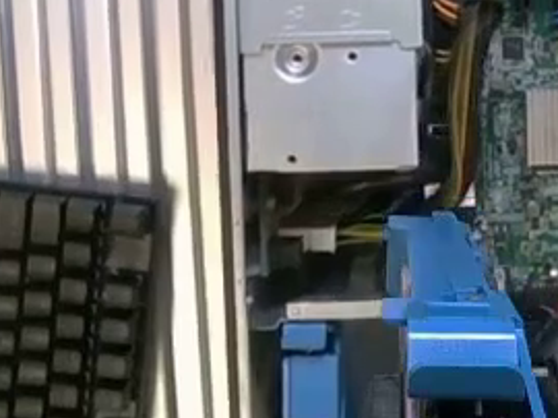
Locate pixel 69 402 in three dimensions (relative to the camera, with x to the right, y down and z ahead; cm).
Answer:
(-11.0, 10.3, 46.4)

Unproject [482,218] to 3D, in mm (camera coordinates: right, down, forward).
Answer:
(112, 5, 439)

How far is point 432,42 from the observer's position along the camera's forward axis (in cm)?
40.4

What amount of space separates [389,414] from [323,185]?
245mm

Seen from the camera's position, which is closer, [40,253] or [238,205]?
[238,205]

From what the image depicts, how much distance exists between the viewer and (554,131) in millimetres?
419

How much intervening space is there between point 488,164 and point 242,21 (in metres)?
0.20

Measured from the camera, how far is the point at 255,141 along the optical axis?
11.84 inches

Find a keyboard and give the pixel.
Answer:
(17, 369)

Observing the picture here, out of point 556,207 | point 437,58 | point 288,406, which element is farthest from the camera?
point 556,207

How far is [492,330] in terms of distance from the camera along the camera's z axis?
0.13 meters

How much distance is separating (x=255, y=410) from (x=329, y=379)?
3.0cm

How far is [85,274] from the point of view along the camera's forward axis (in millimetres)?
459

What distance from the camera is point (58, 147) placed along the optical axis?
0.49 m

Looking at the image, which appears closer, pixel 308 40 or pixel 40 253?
pixel 308 40

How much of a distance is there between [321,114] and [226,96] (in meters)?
0.04

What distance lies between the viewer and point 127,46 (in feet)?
1.56

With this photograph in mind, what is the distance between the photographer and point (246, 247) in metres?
0.33
